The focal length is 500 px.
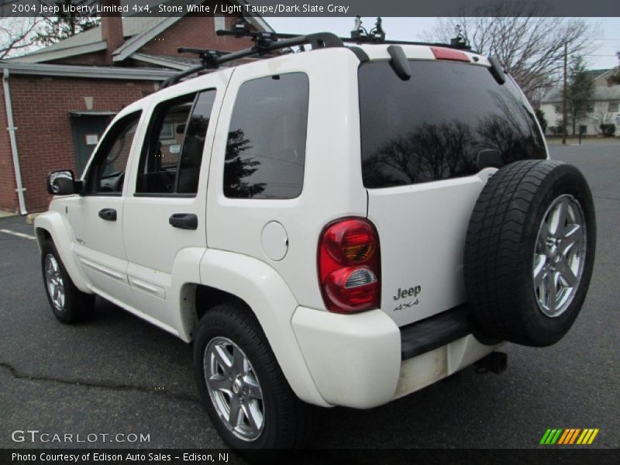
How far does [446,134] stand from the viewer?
2.36 metres

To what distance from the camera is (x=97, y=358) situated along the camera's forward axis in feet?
12.6

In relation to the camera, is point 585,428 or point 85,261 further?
point 85,261

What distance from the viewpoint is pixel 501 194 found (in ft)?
7.26

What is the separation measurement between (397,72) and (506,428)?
1961 millimetres

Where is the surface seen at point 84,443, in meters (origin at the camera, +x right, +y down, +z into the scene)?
(-1.25, 1.17, 2.80)

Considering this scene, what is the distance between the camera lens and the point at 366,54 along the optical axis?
2.15m

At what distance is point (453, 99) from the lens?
244cm

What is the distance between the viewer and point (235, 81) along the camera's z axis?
255 cm

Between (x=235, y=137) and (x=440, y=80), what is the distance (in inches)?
40.7

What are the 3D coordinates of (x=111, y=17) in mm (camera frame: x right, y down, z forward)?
(-5759, -6255, 14688)

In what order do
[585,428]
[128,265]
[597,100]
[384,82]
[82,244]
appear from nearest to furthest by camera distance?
[384,82], [585,428], [128,265], [82,244], [597,100]

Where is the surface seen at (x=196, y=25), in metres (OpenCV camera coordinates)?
(-4.28, -7.81, 19.02)

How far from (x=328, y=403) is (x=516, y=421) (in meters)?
1.31

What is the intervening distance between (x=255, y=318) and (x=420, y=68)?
1400 mm

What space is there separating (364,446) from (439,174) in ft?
4.81

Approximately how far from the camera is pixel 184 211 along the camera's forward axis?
2.70m

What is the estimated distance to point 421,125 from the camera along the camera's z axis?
2.29 m

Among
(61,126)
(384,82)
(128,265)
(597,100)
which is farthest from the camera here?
(597,100)

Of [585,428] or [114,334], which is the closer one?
[585,428]

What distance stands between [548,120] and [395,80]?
243 feet

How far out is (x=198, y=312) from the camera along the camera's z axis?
9.66ft

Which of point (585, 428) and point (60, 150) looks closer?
point (585, 428)
